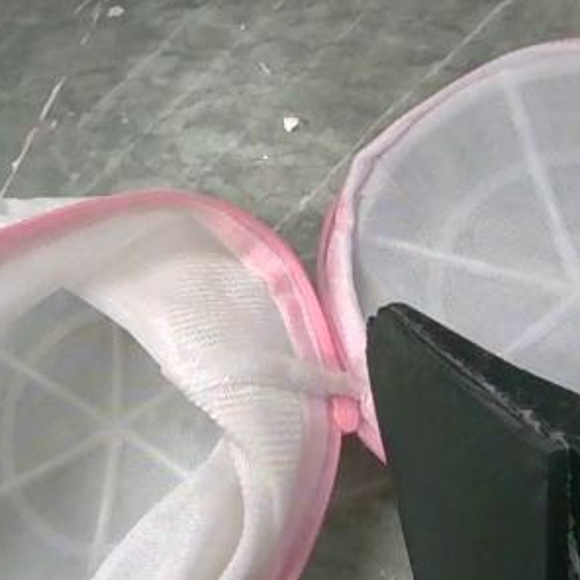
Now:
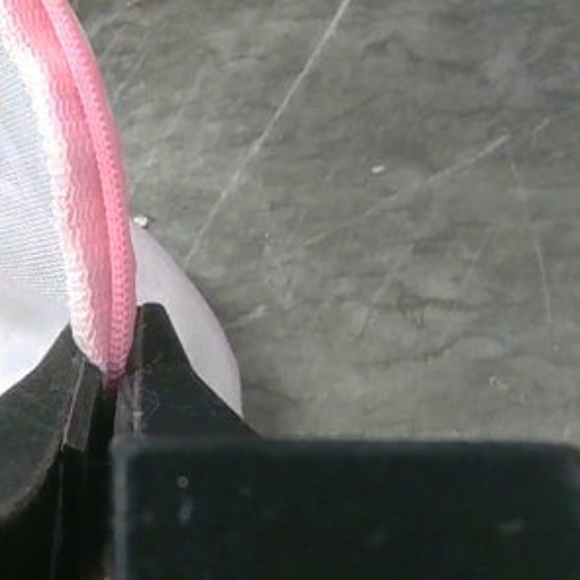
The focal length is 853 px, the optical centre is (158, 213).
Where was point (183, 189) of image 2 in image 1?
[345, 97]
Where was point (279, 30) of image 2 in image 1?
out of view
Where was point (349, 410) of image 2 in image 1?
hidden
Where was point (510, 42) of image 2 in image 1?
out of view
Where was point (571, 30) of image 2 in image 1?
out of view
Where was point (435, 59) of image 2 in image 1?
out of view
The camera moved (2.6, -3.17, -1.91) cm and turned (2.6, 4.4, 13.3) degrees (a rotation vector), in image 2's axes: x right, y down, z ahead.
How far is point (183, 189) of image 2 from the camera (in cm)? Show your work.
In image 1: (345, 97)
Lens distortion: small
With the camera's turn undone = (345, 97) rotated by (-2.6, -4.4, -13.3) degrees = (250, 105)
Shift in y = 105 - 189 = -84 px
Pixels from centre = 105 - 213 = -108 px
Depth = (focal length * move down - pixels from centre * move ahead) / shift = (853 * (-3.17) - (-108) * (-1.91)) / (-84) = (-2704.01 - 206.28) / (-84) = -2910.29 / (-84) = 34.6 cm
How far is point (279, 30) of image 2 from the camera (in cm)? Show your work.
In image 1: out of view, so can't triangulate
Depth ~ 35.7 cm
